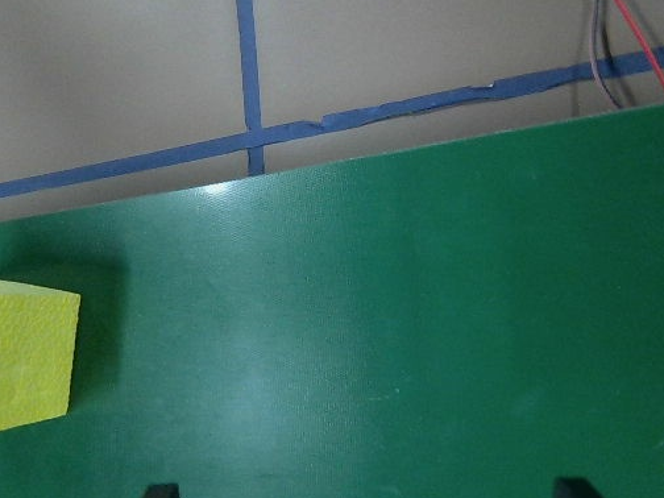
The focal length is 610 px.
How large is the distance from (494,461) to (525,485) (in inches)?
0.51

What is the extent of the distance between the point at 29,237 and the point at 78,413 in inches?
3.72

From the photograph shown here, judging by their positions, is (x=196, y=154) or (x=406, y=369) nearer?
(x=406, y=369)

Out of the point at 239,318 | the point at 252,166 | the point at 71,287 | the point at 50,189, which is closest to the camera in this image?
the point at 239,318

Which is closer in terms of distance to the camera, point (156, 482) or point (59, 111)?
point (156, 482)

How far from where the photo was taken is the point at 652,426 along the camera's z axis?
0.686ft

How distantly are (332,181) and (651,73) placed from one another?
15.7cm

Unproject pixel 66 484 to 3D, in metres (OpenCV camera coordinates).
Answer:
(-0.130, 0.115, 0.291)

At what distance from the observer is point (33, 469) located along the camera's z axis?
0.299m

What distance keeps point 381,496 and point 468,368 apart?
0.062m

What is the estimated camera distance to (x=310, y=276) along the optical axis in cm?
25.9

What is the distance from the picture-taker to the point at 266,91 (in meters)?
0.350

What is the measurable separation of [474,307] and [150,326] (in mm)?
150

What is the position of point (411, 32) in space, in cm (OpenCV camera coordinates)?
(4.2, -11.3, 32.4)

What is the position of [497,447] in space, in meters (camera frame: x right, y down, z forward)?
(0.062, 0.074, 0.225)

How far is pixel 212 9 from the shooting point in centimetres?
36.7

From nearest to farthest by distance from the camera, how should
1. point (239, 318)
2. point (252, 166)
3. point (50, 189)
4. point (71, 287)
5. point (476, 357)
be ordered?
point (476, 357), point (239, 318), point (71, 287), point (252, 166), point (50, 189)

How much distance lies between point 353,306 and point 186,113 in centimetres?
18.4

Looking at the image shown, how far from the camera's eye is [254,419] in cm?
26.1

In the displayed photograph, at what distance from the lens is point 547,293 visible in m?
0.226

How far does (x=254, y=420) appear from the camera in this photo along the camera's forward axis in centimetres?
26.1

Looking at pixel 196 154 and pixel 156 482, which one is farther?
pixel 196 154

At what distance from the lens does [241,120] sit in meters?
0.355
